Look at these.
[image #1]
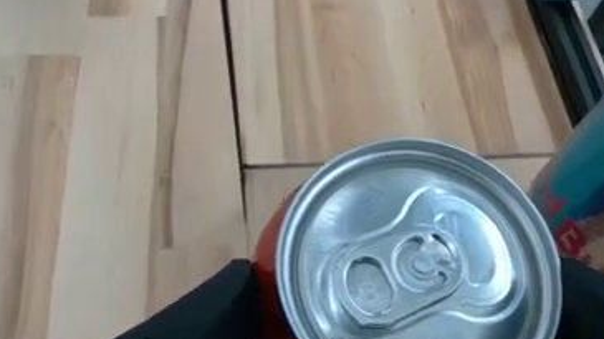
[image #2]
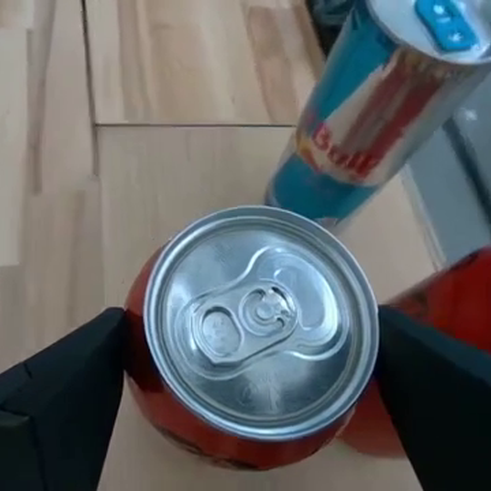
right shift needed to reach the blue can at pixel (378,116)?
yes
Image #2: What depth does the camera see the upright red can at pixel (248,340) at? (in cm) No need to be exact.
The distance between the lens and the upright red can at pixel (248,340) is 9 centimetres.
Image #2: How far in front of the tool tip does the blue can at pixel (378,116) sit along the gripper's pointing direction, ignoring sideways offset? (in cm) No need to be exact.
Ignoring sideways offset, the blue can at pixel (378,116) is ahead of the fingertips along the gripper's pointing direction by 7 centimetres.
